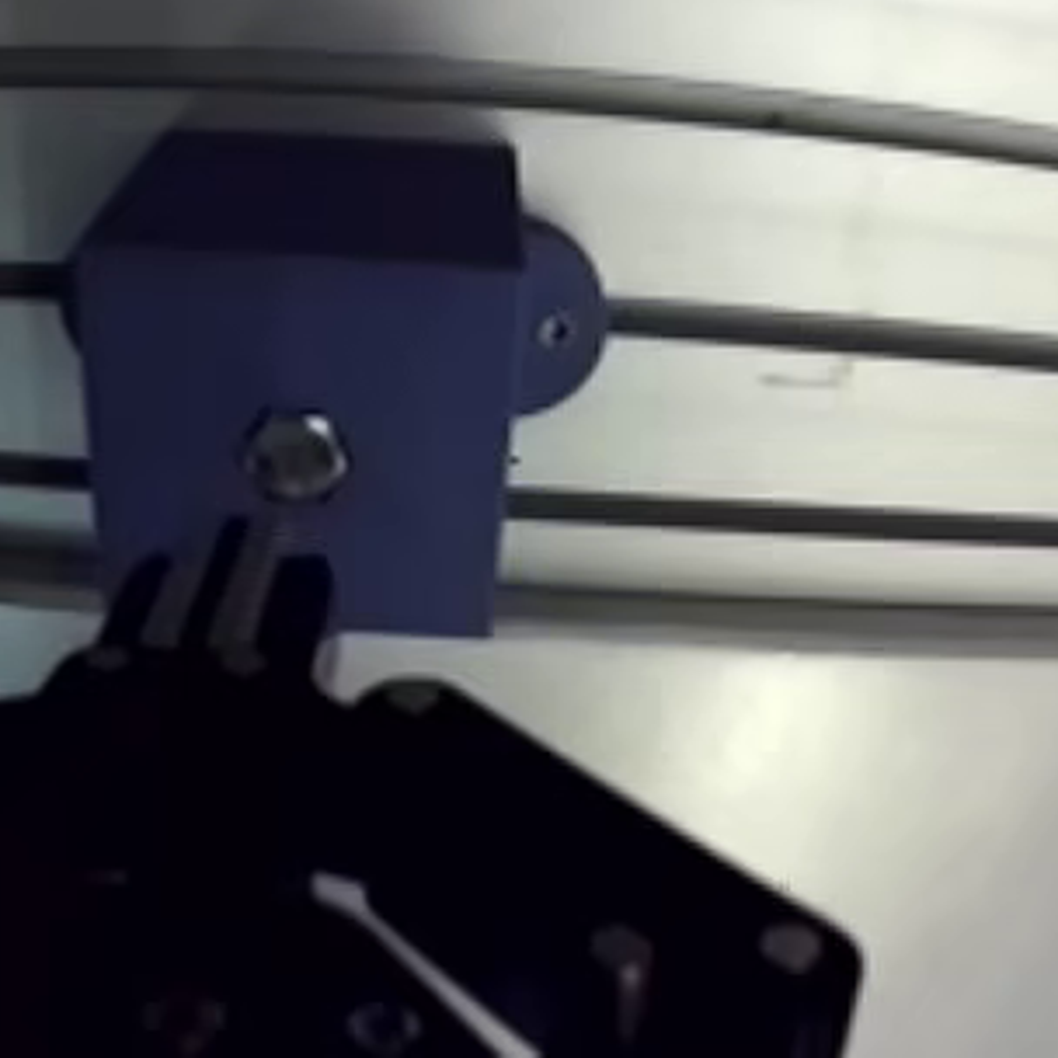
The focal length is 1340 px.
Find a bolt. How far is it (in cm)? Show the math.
Location: (294, 457)
Endpoints: (245, 459), (346, 459)
Apparent size = 346 - 245 = 101 px
Actual size ≈ 1.8 cm
Depth = focal length * actual size / apparent size = 1340 * 1.8 / 101 = 23.9 cm
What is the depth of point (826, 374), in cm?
29.9
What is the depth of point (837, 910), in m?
0.375
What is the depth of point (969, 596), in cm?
33.2
